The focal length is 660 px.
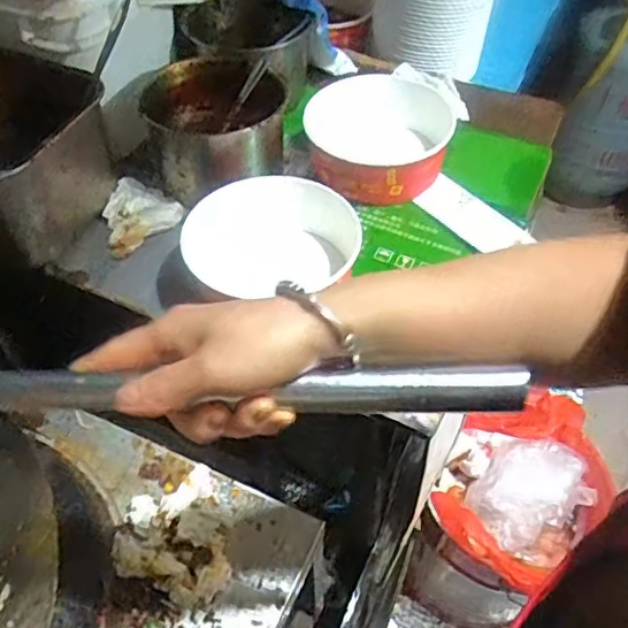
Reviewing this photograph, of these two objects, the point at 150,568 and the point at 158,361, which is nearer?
the point at 158,361

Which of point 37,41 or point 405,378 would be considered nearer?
point 405,378

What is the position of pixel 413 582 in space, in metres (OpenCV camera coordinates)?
(0.167, 0.451, 1.103)

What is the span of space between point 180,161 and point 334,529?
2.027 feet

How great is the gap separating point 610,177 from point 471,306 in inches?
52.39

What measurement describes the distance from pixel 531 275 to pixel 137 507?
42.4cm

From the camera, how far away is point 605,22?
1.182 metres

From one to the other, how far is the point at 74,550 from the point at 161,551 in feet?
0.246

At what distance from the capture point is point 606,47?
1.290m

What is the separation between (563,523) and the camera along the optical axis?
100.4 centimetres

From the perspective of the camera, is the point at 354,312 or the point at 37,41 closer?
the point at 354,312

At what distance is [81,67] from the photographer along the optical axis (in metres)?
0.606

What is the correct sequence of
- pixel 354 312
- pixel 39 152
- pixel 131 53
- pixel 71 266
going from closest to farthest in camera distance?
pixel 354 312, pixel 39 152, pixel 71 266, pixel 131 53

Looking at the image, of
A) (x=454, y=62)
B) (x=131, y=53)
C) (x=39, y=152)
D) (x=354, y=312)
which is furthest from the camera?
(x=454, y=62)

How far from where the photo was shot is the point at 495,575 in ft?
3.091

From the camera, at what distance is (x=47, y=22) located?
1.894ft

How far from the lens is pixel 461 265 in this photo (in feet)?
1.146

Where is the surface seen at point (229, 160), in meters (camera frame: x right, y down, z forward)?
(-0.082, -0.150, 0.640)

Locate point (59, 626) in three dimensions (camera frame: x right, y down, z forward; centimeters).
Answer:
(-19.2, 23.5, 49.3)

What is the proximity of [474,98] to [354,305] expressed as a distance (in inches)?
21.87

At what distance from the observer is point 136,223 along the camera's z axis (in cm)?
65.4

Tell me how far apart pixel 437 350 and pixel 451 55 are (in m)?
1.020

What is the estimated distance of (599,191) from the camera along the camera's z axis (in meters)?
1.521
